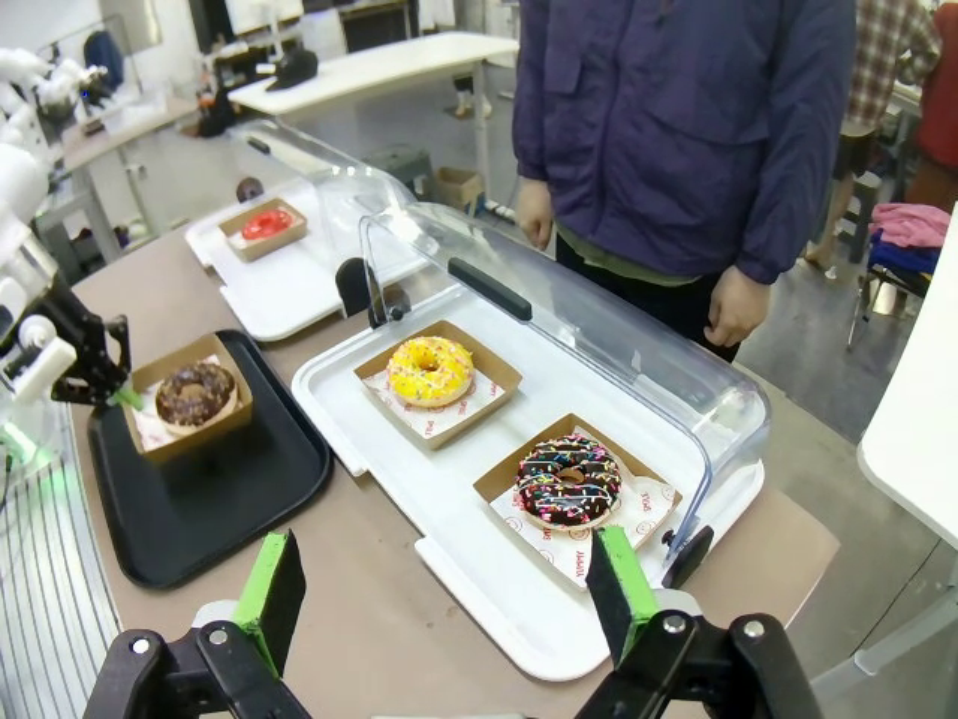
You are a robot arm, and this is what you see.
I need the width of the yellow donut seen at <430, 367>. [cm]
About 9.1 cm.

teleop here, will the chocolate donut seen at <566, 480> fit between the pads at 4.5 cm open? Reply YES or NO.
NO.

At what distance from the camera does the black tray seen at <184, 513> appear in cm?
About 50.6 cm.

